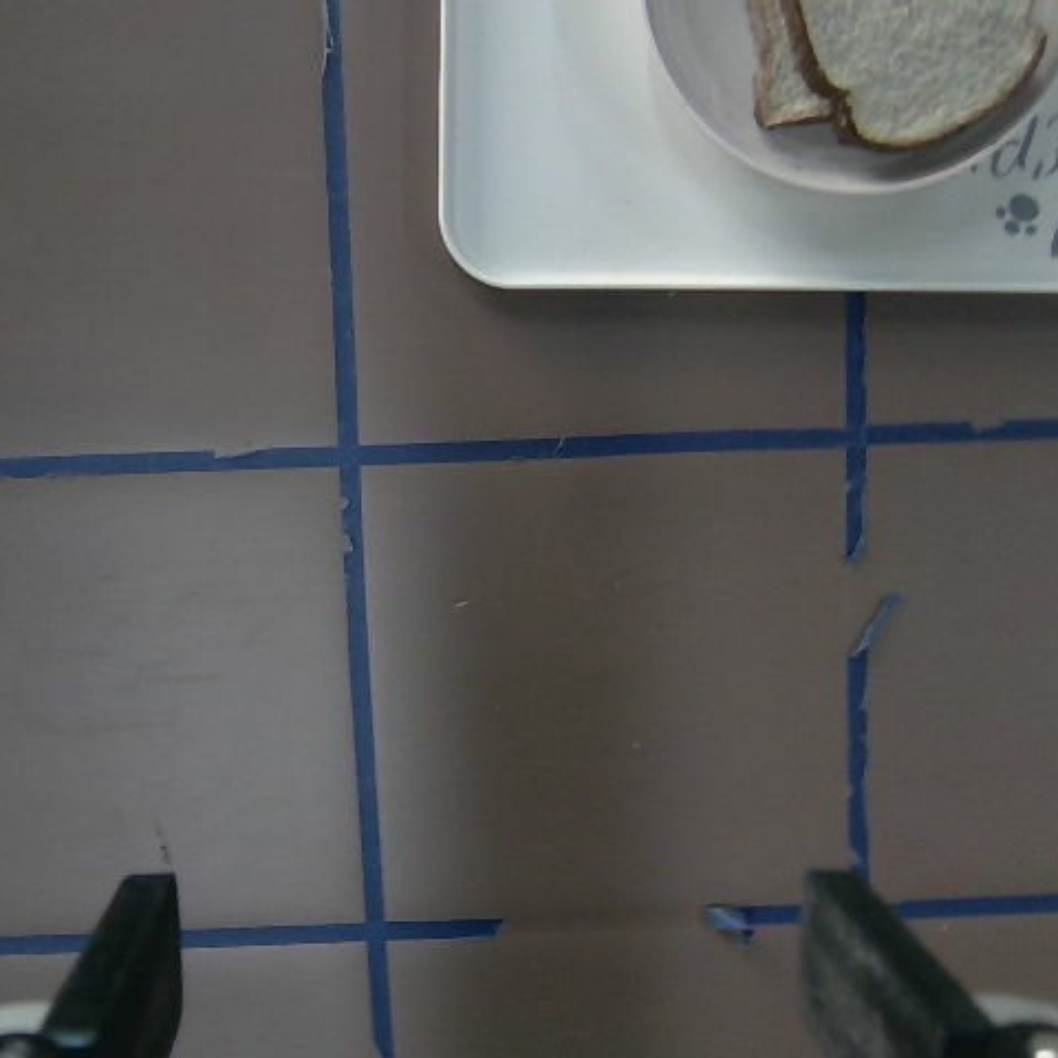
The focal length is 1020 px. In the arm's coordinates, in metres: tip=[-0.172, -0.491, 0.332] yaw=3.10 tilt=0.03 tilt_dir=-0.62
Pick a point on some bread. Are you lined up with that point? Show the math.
Bread: pixel (913, 71)
Where the gripper would land: (443, 586)
Error right in the picture ~ 0.202 m
Error up in the picture ~ 0.228 m
Picture right, in the arm's axes = (cos(yaw), sin(yaw)) = (cos(3.10), sin(3.10)) = (-0.999, 0.042)
Picture up, in the arm's axes = (-sin(yaw), cos(yaw)) = (-0.042, -0.999)
Move = error right * picture right + error up * picture up = 0.202 * (-0.999, 0.042) + 0.228 * (-0.042, -0.999) = (-0.211, -0.219) m
New position = tip + move = (-0.172, -0.491) + (-0.211, -0.219) = (-0.383, -0.710) m
Length of the move = sqrt((-0.211)**2 + (-0.219)**2) = 0.304 m
Lined up (within 0.02 m)? 0.304 >= 0.02, so no
